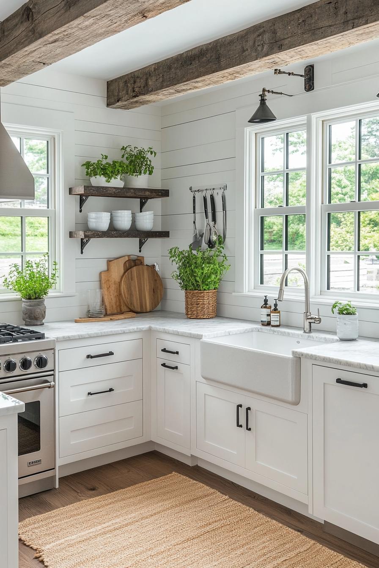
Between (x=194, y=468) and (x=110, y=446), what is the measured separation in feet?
1.88

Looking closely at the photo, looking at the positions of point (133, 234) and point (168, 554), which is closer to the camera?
point (168, 554)

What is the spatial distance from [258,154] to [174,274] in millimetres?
1151

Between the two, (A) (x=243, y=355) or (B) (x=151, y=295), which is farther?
(B) (x=151, y=295)

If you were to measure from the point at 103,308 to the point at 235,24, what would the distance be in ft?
7.12

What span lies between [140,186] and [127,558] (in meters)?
2.72

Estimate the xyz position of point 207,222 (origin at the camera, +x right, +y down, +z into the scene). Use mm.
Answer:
(137, -482, 4137)

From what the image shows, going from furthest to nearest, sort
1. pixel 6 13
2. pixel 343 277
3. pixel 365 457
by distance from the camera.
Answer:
pixel 343 277
pixel 6 13
pixel 365 457

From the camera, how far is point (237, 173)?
389 cm

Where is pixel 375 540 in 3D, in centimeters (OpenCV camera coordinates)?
(83, 114, 236)

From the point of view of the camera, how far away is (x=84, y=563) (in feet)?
7.93

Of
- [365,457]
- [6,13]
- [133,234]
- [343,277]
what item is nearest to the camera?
[365,457]

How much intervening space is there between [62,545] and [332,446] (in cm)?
138

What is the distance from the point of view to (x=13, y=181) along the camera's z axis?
2.53 meters

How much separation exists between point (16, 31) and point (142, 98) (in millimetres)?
1153

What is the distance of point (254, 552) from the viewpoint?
2.49m

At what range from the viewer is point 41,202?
12.7ft

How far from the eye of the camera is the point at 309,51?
8.99 feet

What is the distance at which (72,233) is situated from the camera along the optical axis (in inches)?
153

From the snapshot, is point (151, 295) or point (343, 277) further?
point (151, 295)

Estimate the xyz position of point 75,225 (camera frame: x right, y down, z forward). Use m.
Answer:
(-0.86, -0.44, 4.00)

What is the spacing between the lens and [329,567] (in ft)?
7.72

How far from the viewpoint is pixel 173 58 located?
3.45m
